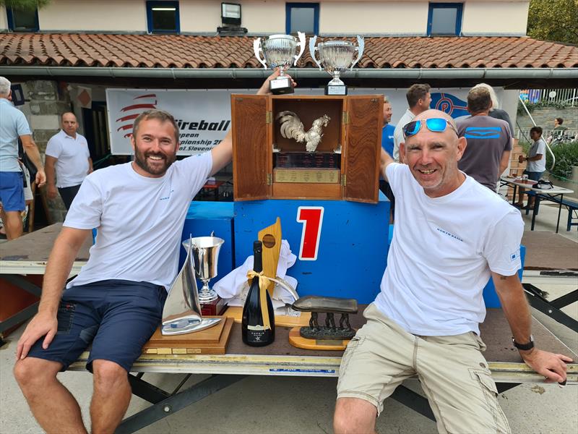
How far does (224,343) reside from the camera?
2.03m

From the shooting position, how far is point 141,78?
292 inches

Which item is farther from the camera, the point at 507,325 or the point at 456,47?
the point at 456,47

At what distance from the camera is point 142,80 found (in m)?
7.50

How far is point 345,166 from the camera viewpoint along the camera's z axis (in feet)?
8.11

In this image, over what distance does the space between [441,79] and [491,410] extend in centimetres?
651

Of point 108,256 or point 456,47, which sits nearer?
point 108,256

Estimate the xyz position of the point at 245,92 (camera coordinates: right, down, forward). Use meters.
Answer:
(-0.82, -2.33, 7.29)

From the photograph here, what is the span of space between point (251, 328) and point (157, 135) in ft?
4.04

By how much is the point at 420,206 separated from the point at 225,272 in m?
1.40

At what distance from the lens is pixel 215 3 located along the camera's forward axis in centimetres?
902

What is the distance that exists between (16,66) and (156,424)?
21.9 ft

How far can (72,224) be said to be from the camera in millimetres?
2172

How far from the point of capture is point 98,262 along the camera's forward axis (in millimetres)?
2312

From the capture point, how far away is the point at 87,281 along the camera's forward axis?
7.49ft

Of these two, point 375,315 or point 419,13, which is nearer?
point 375,315

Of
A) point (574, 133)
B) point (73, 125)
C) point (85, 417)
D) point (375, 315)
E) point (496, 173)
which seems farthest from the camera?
point (574, 133)

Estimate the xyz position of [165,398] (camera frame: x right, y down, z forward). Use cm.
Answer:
(-65, 96, 207)

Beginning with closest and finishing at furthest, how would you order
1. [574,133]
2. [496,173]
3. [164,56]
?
[496,173]
[164,56]
[574,133]

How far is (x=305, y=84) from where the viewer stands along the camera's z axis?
725 cm

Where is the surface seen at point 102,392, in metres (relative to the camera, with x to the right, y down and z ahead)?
(-0.84, 0.79, 1.77)

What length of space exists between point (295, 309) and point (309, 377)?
1.22 m

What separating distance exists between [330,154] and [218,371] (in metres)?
1.51
